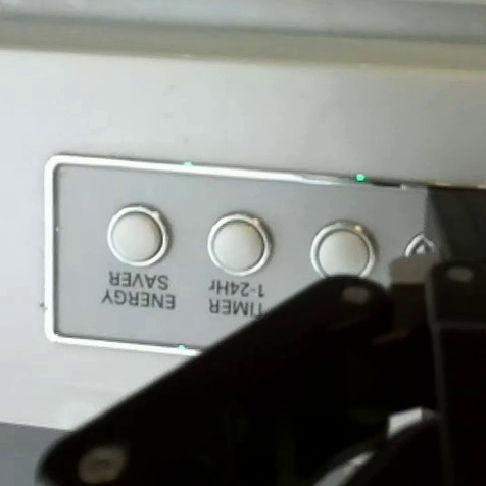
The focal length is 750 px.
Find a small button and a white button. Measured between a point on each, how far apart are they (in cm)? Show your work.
Small button: pixel (341, 244), depth ~ 18.0 cm
White button: pixel (237, 239), depth ~ 18.3 cm
Gap across the image ~ 2.5 cm
Depth gap = 18.3 - 18.0 = 0.3 cm
Total distance = sqrt(gap across the image**2 + depth gap**2) = sqrt(2.5**2 + 0.3**2) = 2.5 cm
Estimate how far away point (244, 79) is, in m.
0.179
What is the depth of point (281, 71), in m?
0.178
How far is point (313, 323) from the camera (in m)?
0.112
